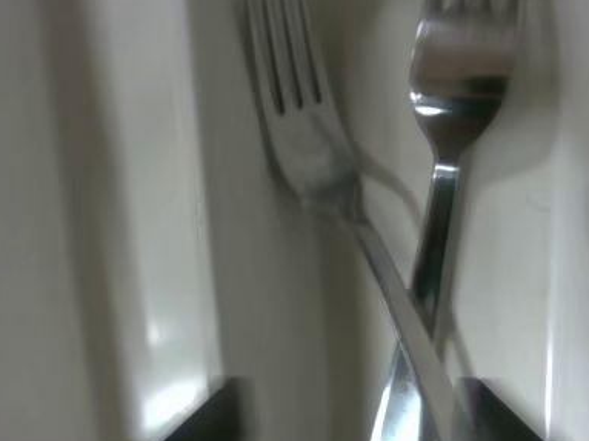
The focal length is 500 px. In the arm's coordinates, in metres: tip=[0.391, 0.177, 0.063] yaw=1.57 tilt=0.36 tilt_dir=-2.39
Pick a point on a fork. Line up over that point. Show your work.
Fork: at (465, 54)
Spot straight below the gripper: (400, 296)
Offset right in the image ≈ 0.017 m
Offset up in the image ≈ 0.073 m
Image right, in the arm's axes = (cos(yaw), sin(yaw)) = (cos(1.57), sin(1.57)) = (0.001, 1.000)
Image up, in the arm's axes = (-sin(yaw), cos(yaw)) = (-1.000, 0.001)
Move = offset right × image right + offset up × image up = 0.017 × (0.001, 1.000) + 0.073 × (-1.000, 0.001) = (-0.073, 0.017) m
Goal = tip + move = (0.391, 0.177) + (-0.073, 0.017) = (0.318, 0.194) m
Distance to move = √((-0.073)² + 0.017²) = 0.075 m
Lined up already (within 0.02 m)? 0.075 ≥ 0.02, so no
